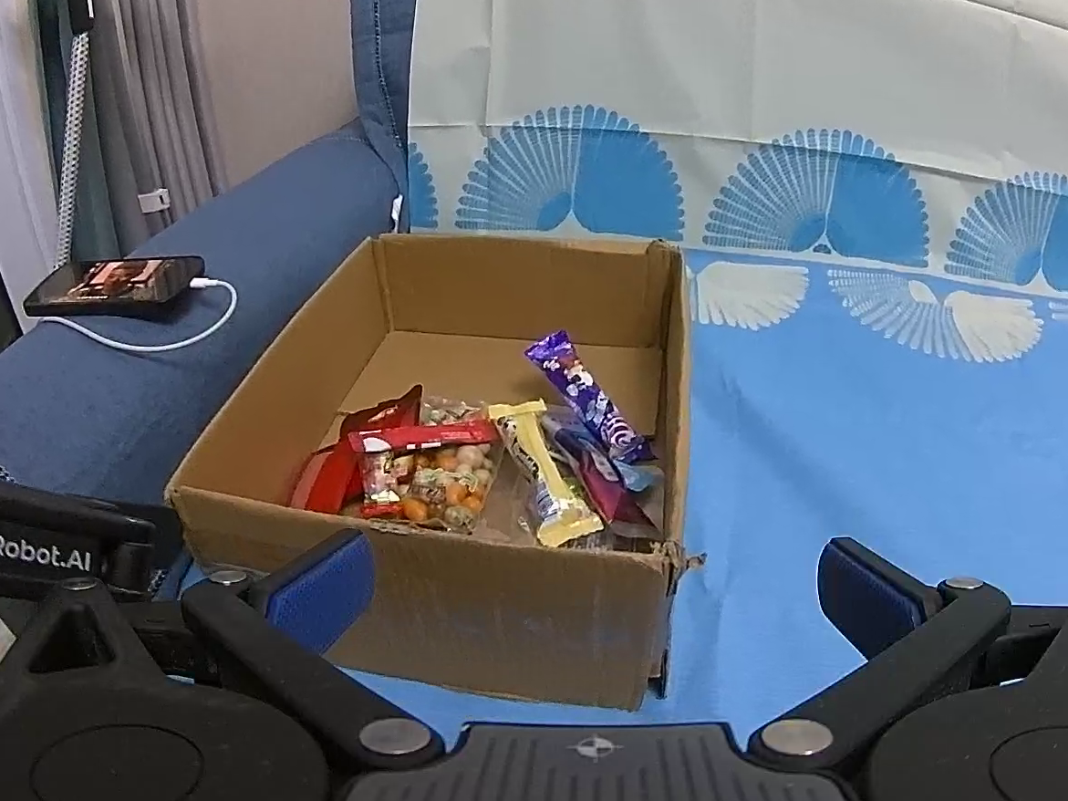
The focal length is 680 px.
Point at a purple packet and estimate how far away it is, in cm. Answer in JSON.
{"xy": [555, 353], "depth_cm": 52.2}
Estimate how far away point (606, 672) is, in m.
0.35
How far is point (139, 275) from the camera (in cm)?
45.4
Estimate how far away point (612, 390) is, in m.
0.57
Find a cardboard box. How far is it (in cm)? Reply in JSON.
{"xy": [444, 316], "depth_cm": 63.4}
